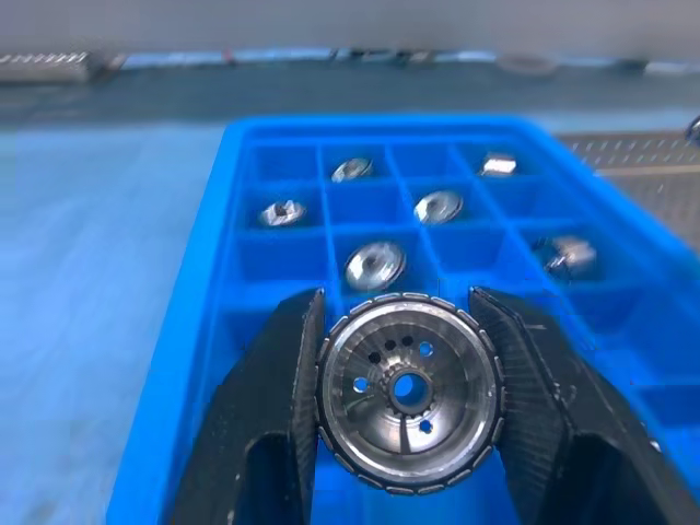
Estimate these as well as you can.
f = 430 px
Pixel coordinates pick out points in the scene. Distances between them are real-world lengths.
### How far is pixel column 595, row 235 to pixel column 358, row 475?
Roughly 23 cm.

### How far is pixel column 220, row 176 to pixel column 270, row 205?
Roughly 4 cm.

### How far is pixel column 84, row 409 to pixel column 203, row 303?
Roughly 9 cm.

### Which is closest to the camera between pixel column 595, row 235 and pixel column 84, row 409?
Pixel column 84, row 409.

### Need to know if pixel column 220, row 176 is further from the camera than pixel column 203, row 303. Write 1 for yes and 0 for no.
1

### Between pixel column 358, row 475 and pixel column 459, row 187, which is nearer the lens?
Pixel column 358, row 475.

